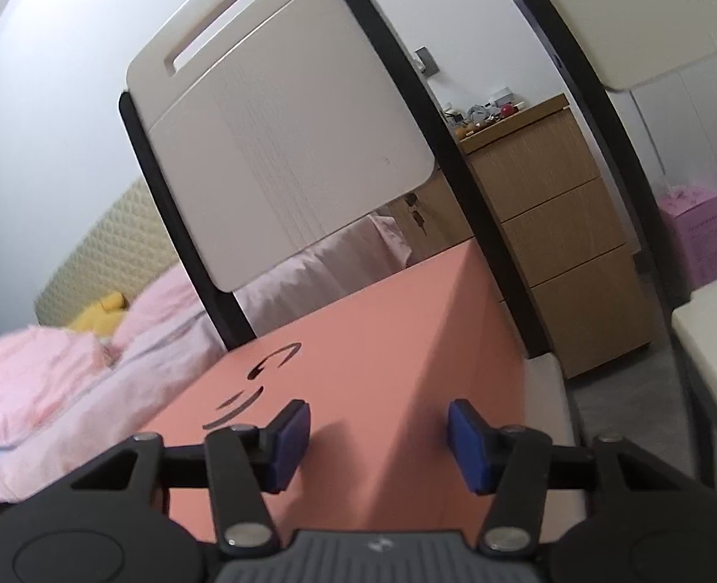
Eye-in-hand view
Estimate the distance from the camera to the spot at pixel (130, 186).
About 53.6 in

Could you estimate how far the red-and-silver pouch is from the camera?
Not in this picture

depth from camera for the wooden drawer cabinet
About 29.9 in

